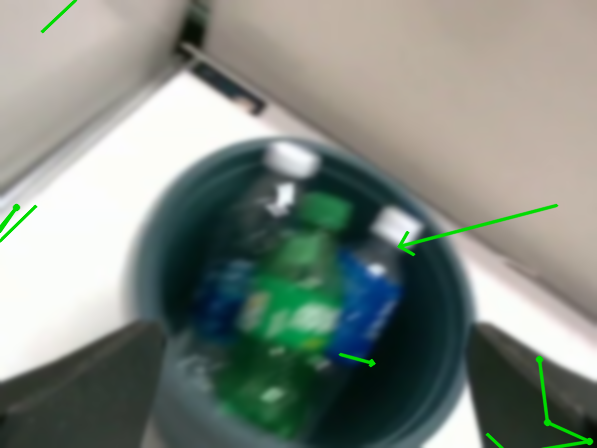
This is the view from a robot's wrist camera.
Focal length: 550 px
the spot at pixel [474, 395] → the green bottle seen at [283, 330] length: 21.5 cm
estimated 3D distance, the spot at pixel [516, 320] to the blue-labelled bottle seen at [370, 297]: 42.0 cm
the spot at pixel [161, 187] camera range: 63.7 cm
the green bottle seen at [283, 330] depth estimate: 34.3 cm
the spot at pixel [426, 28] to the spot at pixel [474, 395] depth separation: 47.9 cm
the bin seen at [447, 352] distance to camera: 37.3 cm
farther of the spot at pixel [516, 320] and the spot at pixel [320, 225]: The spot at pixel [516, 320]
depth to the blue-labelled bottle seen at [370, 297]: 37.8 cm
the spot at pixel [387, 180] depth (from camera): 40.2 cm
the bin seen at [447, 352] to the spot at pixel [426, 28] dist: 39.0 cm
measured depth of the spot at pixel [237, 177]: 39.1 cm
